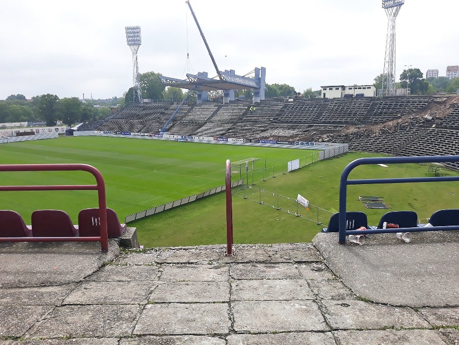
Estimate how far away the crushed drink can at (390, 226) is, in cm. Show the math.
Edge pixels: (382, 225), (398, 225)
Actual size ≈ 30.9 cm
Size in pixels = 398 - 382 = 16 px
Focal length ≈ 360 px
Distance = focal length × actual size / size in pixels = 360 × 30.9 / 16 = 695.2 cm
